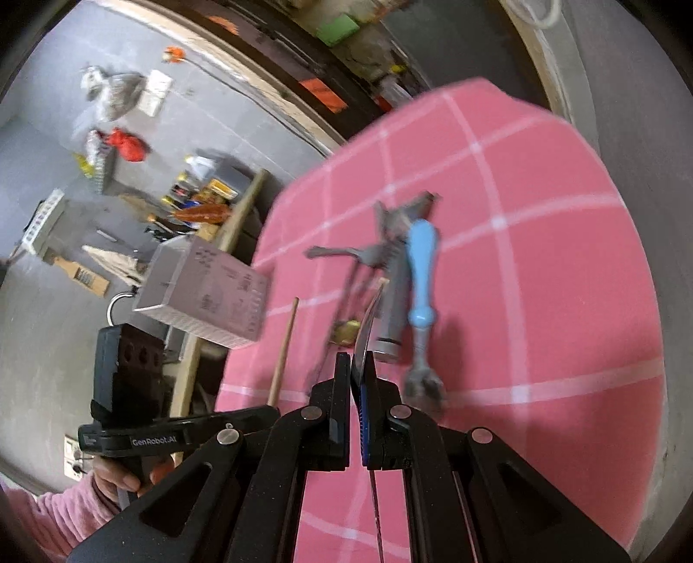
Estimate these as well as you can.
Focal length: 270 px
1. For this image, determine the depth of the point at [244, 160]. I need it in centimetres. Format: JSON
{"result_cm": 76.7}
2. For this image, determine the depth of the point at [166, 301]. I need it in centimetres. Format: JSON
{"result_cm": 24.8}
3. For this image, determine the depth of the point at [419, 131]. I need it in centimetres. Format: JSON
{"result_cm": 24.9}
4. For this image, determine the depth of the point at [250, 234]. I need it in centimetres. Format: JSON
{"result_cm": 89.7}
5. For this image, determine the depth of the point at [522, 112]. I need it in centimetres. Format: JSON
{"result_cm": 15.8}
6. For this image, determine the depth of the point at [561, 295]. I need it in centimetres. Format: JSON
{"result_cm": 10.4}
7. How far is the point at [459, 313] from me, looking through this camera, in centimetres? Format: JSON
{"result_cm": 14.7}
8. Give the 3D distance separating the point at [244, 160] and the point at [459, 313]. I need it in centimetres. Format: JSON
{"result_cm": 87.0}
